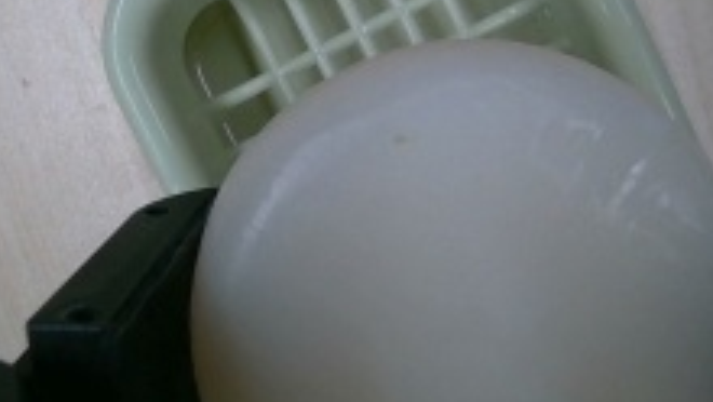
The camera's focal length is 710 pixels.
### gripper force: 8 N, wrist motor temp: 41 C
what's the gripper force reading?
The gripper force is 8 N.

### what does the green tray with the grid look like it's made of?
Plastic, by the look of it.

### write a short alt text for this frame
A rounded, whitish object fills much of the view, with a pale green gridded tray behind it and a black part at the left.

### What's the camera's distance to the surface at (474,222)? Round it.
I'd say 7 centimetres.

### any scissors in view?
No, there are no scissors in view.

